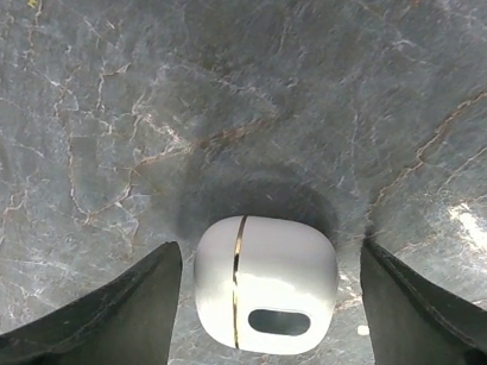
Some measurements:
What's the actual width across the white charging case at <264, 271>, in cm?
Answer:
4.2 cm.
